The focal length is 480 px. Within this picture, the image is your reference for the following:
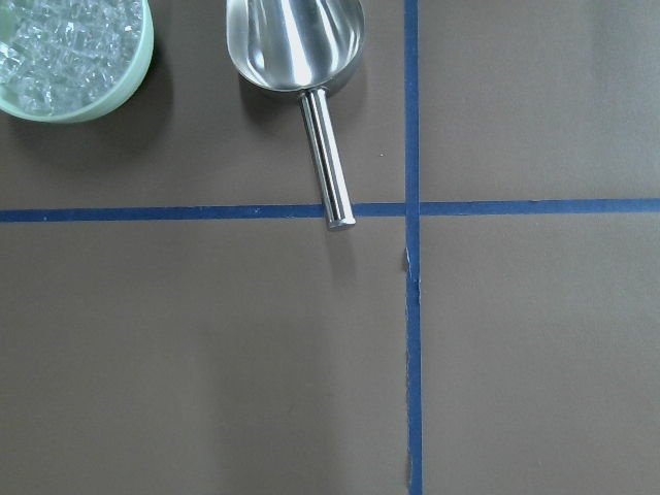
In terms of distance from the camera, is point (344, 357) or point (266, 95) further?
point (344, 357)

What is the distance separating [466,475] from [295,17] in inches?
13.92

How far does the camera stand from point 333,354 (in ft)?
1.170

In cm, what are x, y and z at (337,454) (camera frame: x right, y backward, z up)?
(0.5, -35.4, -15.5)

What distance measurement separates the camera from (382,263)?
356 mm

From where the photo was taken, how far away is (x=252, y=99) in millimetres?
366

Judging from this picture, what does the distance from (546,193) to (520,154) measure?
1.35 inches

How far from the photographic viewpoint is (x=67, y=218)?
374mm

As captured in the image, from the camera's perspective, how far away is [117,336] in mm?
368

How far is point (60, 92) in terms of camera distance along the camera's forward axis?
0.338 metres

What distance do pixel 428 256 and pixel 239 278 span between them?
0.143 m

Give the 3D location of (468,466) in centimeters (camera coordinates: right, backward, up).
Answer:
(10.0, -34.7, -16.1)

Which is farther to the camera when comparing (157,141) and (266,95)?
(157,141)

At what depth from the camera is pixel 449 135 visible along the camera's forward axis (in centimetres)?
35.5

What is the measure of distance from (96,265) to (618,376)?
0.398 m

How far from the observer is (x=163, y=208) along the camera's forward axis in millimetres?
369

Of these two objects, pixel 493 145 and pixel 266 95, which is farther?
pixel 493 145

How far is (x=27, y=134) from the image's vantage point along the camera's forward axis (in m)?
0.378

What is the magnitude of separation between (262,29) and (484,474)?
0.359 meters

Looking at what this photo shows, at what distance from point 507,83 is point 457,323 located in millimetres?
182

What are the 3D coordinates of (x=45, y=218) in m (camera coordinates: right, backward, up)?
(-0.225, -0.375, 0.022)
